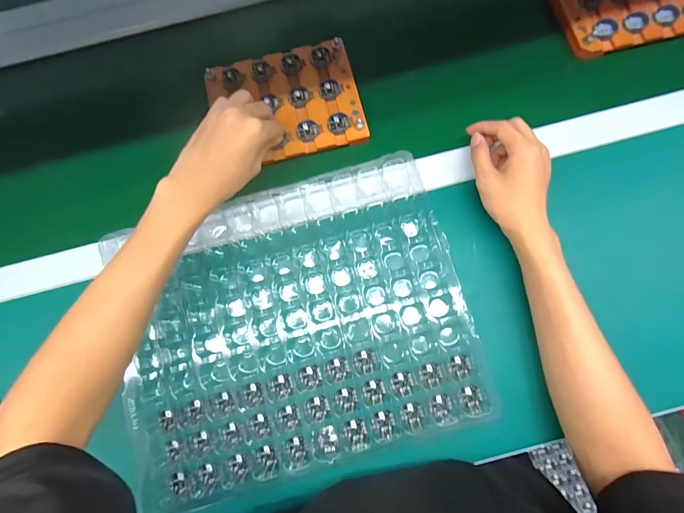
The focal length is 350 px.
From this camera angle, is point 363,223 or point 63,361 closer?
point 63,361

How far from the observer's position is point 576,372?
1.064 ft

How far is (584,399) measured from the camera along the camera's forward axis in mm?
318

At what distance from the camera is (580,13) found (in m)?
0.446

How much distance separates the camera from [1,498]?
0.207m

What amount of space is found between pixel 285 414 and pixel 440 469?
16.3cm

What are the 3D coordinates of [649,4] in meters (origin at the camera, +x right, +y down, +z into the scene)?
(0.392, -0.322, 0.444)

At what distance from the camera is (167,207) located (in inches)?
12.25

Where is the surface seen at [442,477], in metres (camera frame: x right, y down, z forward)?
(0.093, 0.203, 0.319)

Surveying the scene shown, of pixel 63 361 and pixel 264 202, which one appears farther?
pixel 264 202

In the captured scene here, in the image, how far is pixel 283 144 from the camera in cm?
43.4

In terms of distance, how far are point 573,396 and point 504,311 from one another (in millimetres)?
98

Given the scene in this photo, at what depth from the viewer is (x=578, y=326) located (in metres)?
0.329

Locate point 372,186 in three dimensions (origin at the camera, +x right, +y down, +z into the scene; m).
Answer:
(0.036, -0.082, 0.411)

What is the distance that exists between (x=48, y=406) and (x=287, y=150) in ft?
1.091

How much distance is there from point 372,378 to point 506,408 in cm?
14.1

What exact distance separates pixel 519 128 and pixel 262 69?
319mm

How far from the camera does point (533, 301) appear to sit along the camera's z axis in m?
0.363

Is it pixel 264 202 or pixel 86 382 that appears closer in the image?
pixel 86 382

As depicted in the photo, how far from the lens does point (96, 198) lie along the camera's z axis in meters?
1.542

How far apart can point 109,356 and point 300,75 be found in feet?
1.259

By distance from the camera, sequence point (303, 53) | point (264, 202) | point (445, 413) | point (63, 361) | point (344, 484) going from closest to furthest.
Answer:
point (63, 361), point (344, 484), point (445, 413), point (264, 202), point (303, 53)

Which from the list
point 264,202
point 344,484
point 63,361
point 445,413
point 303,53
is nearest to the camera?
point 63,361
